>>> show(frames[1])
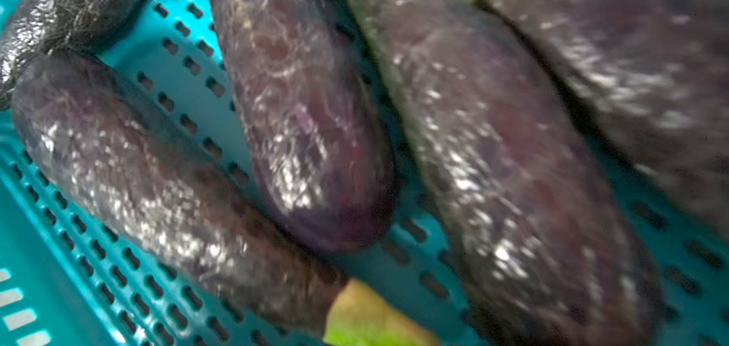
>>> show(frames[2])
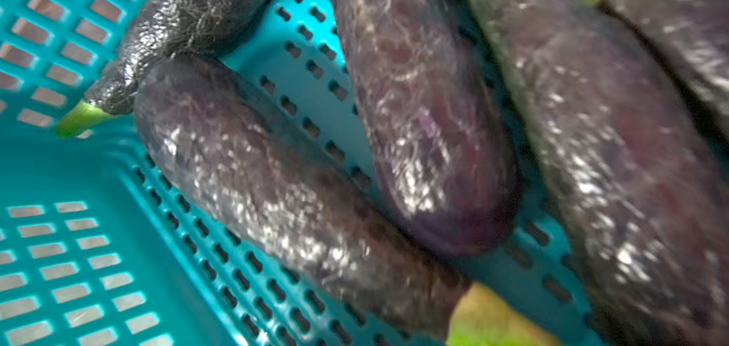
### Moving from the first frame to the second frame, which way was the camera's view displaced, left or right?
left

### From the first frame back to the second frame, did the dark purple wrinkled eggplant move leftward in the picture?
no

